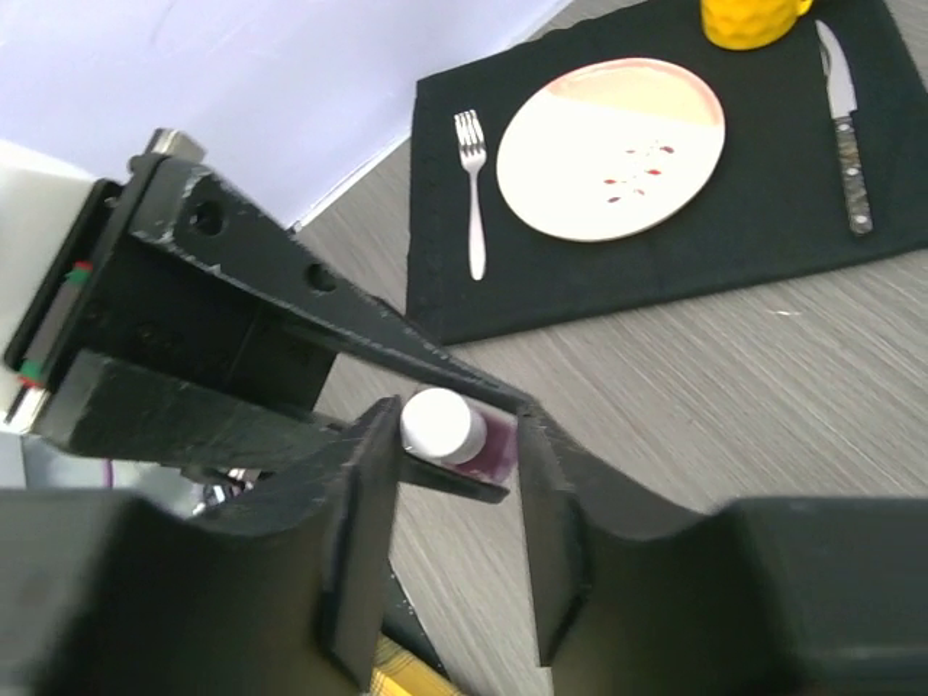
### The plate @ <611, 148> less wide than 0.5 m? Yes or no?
Yes.

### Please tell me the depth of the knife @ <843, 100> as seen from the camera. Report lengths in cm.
About 47.1 cm from the camera.

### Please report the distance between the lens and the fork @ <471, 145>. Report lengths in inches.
The fork @ <471, 145> sits about 23.5 in away.

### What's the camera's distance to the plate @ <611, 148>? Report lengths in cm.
53.3 cm, roughly.

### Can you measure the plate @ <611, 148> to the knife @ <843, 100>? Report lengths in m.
approx 0.191 m

